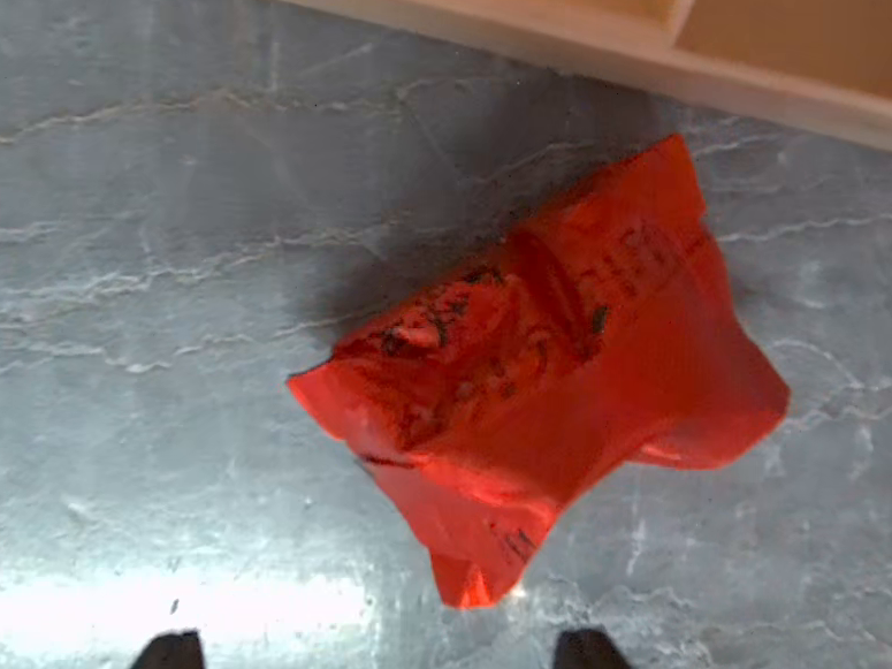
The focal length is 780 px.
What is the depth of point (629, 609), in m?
0.18
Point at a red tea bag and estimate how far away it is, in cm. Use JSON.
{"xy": [577, 357], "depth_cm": 12.8}
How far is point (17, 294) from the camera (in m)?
0.16
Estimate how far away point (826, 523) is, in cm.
17.8
